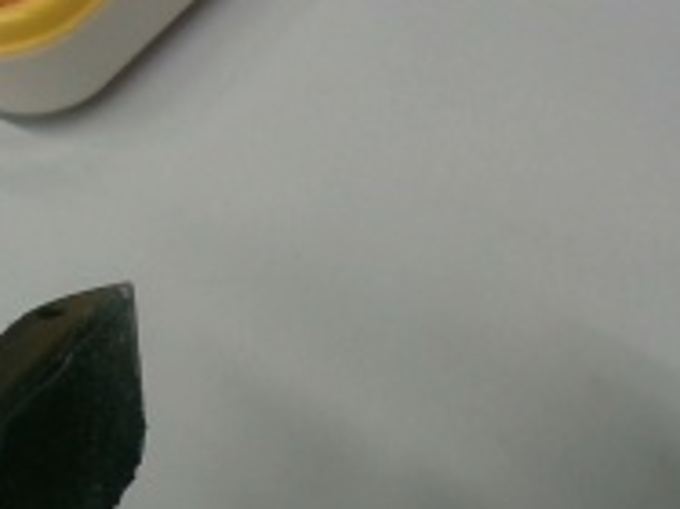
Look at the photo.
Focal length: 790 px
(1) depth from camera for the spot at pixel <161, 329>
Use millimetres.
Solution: 179 millimetres
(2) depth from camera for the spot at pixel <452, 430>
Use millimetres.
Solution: 158 millimetres
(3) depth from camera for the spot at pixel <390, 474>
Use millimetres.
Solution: 154 millimetres
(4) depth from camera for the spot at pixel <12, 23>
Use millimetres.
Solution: 190 millimetres
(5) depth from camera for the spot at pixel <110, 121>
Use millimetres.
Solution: 219 millimetres
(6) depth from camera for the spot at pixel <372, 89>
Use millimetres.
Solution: 218 millimetres
